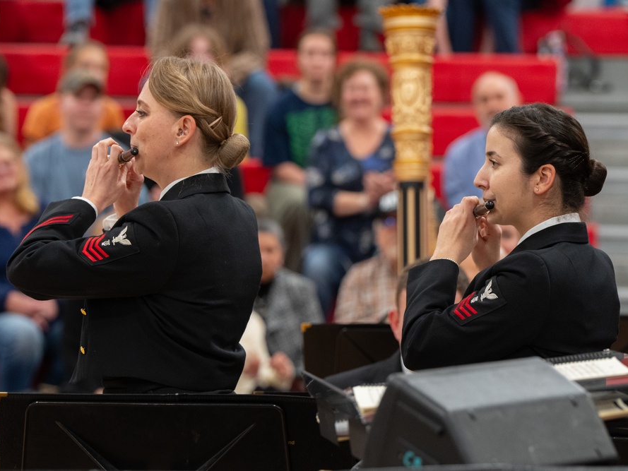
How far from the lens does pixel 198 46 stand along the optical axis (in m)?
10.8

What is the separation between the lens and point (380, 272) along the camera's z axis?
9.02 meters

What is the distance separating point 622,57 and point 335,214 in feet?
14.3

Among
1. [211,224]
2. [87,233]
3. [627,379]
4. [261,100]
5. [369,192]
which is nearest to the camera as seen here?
[627,379]

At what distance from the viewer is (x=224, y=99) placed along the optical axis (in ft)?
14.8

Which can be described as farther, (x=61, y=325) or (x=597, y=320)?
(x=61, y=325)

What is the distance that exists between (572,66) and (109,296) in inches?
394

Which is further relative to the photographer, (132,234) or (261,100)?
(261,100)

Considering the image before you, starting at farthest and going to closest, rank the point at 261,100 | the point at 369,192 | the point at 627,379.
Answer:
the point at 261,100, the point at 369,192, the point at 627,379

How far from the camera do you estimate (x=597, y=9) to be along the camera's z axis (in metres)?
15.9

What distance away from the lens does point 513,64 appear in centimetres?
1299

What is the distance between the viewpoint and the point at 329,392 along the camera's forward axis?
3723 mm

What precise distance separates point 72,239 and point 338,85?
21.3ft

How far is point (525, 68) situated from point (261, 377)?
200 inches

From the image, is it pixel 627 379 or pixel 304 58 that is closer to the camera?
pixel 627 379

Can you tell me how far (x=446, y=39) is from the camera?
46.5ft

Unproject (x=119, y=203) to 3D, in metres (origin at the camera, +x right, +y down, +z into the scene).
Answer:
(-0.46, -0.08, 4.80)

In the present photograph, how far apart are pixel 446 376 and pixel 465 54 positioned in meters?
11.0

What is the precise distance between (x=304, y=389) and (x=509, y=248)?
1811 millimetres

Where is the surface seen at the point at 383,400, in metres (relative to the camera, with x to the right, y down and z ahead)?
(0.12, 0.27, 3.38)

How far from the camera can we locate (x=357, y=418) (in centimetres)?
360

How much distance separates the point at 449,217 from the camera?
428cm

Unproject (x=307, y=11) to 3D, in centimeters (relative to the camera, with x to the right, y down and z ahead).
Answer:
(-5, -161, 1462)
